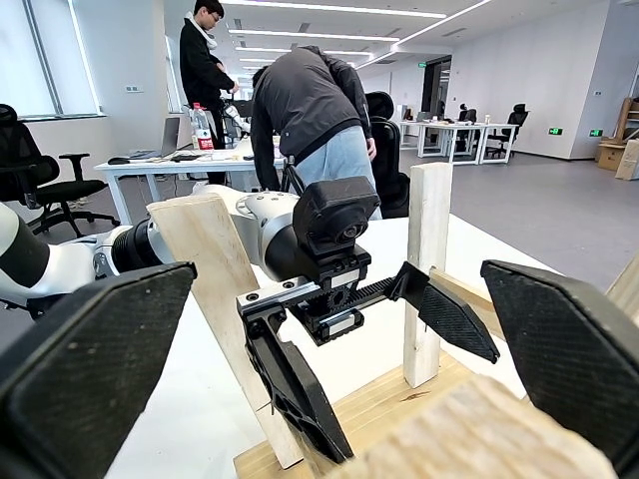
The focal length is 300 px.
Between the surface at column 535, row 341 and the surface at column 141, row 238, which is further from where the shot was taken? Answer: the surface at column 141, row 238
Between the surface at column 417, row 296 and the surface at column 34, row 292, which is further from where the shot was taken? Answer: the surface at column 34, row 292
Between the surface at column 453, row 329 and the surface at column 136, row 304, which is further from where the shot was taken? Answer: the surface at column 453, row 329
depth of the surface at column 312, row 313
No need to be exact. Answer: ~189 mm
